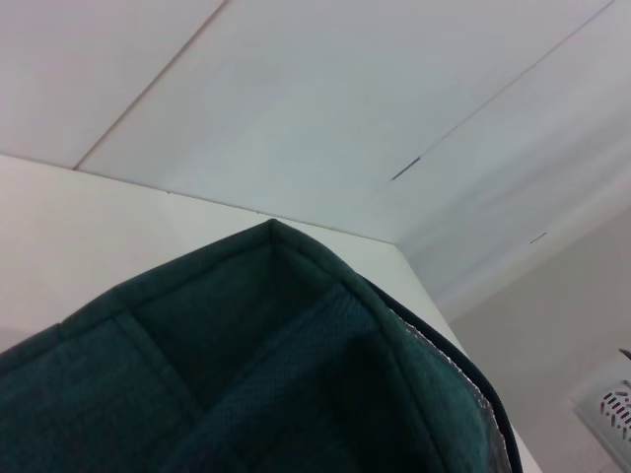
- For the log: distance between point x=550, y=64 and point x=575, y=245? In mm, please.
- About 1084mm
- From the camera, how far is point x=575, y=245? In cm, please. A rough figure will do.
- About 162cm
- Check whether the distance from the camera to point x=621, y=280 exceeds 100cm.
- Yes
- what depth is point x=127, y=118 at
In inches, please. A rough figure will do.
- About 17in
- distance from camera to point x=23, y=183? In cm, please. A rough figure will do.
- About 40cm
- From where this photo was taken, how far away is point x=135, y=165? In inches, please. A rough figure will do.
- About 19in
